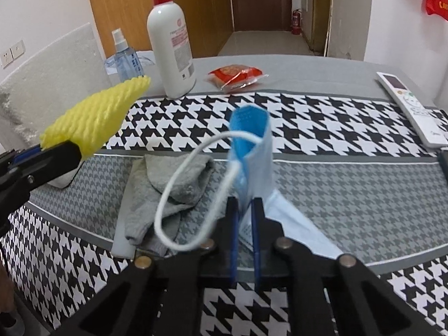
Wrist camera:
Q1. If the image were rotated a full 360 degrees, which side would the white remote at (399, 96) be on, right or left?
A1. right

Q2. To place a cup beside the red snack packet at (229, 77) on the side away from the white remote at (399, 96), should it go right or left of the red snack packet at (229, 77) in the image?
A2. left

